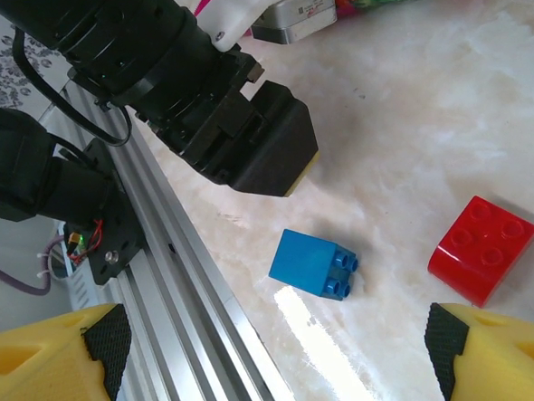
Query: Estimate the left/right move needed to align the gripper with the aluminium rail located at (205, 301).
(A) 2in right
(B) 2in left
Result: B
Query: Tell me the sideways distance I'd have to cover to line up with the red lego located at (482, 247).
(A) 4in left
(B) 4in right
Result: B
Query: Tell me how much farther the gripper must advance to line up with the aluminium rail located at (205, 301).
(A) 1in
(B) 6in
(C) 3in
(D) 13in
Result: B
Query: If we only count the gripper's forward direction, how far is the red lego located at (482, 247) from the fingertips?
(A) 2in
(B) 3in
Result: B
